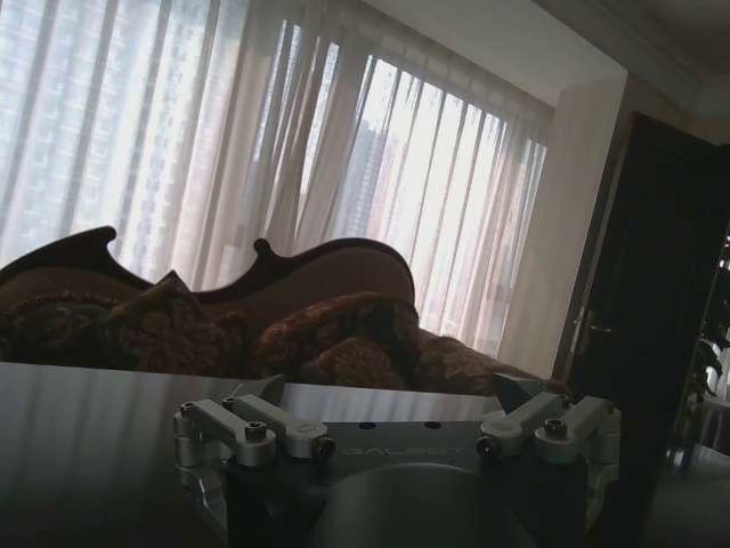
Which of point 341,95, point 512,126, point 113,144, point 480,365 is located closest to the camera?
point 480,365

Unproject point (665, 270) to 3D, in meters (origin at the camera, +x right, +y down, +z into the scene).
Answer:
(1.573, -0.049, 2.351)

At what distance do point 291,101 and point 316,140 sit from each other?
0.798 ft

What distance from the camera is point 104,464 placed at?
330mm

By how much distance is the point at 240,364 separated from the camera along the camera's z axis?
60.46 inches

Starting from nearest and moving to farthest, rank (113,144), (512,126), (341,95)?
(113,144) < (341,95) < (512,126)

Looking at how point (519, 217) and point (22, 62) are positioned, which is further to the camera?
point (519, 217)

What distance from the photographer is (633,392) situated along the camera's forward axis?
7.850ft

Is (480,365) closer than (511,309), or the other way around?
(480,365)

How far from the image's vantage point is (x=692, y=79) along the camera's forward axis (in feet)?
8.23

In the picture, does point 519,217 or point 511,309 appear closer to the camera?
point 511,309

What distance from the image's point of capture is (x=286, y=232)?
2.43m

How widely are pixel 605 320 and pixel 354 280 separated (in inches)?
51.77

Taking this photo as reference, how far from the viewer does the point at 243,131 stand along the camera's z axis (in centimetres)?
228.1

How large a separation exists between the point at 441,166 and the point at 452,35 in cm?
77.5

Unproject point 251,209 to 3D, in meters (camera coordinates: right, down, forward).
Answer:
(-0.604, -0.366, 2.357)

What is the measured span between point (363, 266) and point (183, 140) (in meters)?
1.07

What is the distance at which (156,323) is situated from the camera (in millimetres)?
1336

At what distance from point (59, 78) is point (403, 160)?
5.788 feet

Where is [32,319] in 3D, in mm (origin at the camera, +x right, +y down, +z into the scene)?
(-934, 111, 1246)

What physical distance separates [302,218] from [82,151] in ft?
3.52

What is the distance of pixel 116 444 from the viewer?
36.0 cm

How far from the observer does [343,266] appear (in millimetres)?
1955
